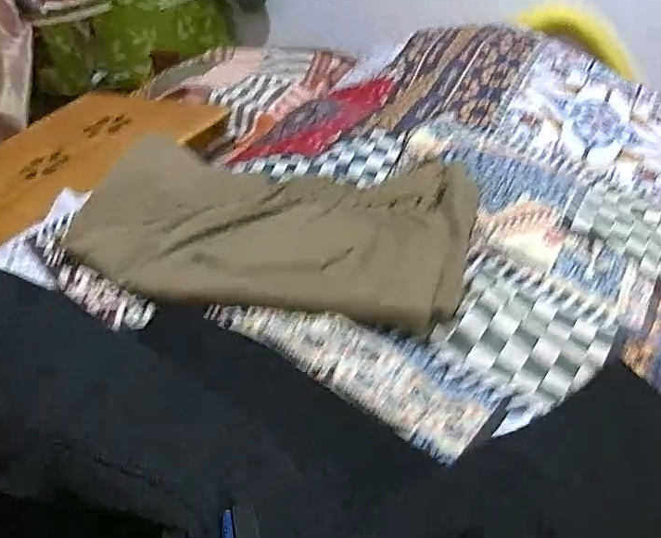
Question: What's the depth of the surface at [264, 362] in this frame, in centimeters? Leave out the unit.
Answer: 26.6

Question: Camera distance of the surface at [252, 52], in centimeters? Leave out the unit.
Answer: 115.1

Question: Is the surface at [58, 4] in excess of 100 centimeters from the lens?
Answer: Yes.

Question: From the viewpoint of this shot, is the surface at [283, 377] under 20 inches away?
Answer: Yes.

